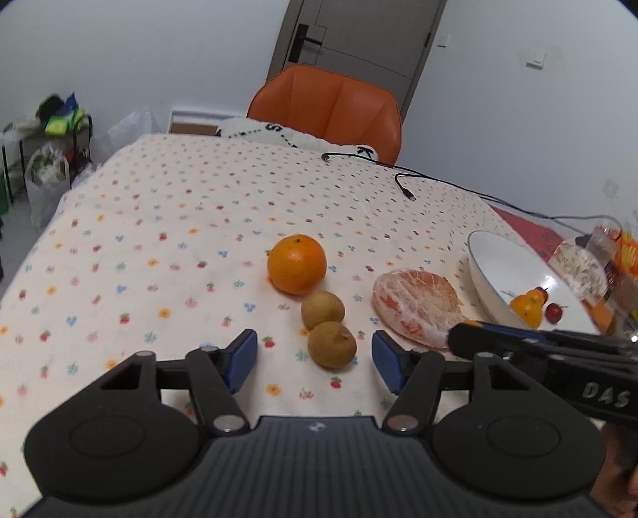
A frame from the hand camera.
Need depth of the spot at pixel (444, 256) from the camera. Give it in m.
0.320 m
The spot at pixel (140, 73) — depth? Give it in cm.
114.2 cm
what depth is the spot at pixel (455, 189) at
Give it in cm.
59.3 cm
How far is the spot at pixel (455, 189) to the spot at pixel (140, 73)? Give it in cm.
164.0 cm
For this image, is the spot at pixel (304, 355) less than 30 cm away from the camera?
yes
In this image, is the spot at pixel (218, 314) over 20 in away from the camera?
no
